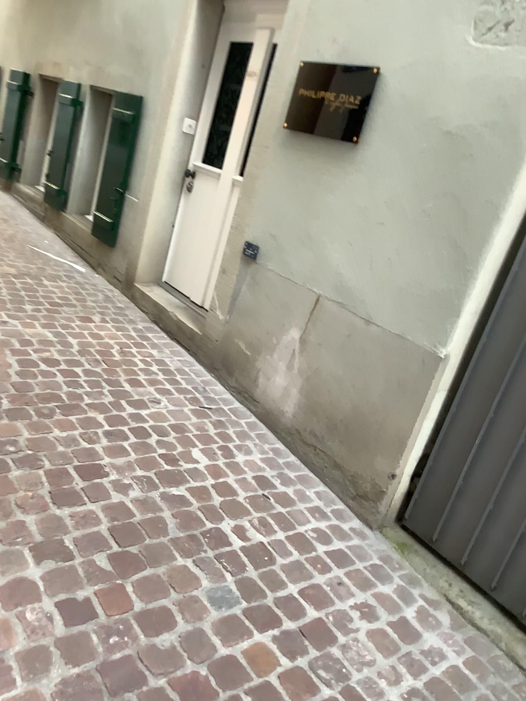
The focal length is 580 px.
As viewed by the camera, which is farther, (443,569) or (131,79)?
(131,79)

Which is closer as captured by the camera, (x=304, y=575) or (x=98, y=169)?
(x=304, y=575)

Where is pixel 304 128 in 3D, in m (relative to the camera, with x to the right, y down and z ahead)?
(0.19, -0.98, 2.65)

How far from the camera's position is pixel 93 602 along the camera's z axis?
1565 millimetres

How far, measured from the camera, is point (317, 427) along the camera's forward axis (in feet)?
8.46

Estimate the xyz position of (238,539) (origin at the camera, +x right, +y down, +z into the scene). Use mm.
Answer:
(-82, 678, 2004)

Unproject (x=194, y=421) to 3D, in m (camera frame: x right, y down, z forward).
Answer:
(-0.31, 0.36, 2.69)

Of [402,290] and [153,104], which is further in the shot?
[153,104]

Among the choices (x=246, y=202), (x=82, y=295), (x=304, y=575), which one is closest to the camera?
(x=304, y=575)

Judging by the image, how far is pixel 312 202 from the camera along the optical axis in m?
2.67

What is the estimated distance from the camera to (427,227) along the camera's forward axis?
2189mm

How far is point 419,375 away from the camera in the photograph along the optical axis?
2.19 meters

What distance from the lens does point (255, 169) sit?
2914 millimetres

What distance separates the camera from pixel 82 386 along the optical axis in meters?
2.66

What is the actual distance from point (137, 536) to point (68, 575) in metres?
0.27

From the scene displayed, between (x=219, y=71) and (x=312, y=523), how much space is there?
280cm

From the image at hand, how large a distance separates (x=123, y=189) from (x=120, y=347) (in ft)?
4.70

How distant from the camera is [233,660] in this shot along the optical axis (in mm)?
1522

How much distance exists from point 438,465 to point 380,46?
1709 mm

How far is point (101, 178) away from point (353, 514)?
2984 mm

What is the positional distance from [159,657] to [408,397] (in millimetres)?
1256

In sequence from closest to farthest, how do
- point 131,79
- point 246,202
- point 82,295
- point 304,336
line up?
point 304,336
point 246,202
point 82,295
point 131,79

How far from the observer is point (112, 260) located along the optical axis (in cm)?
421
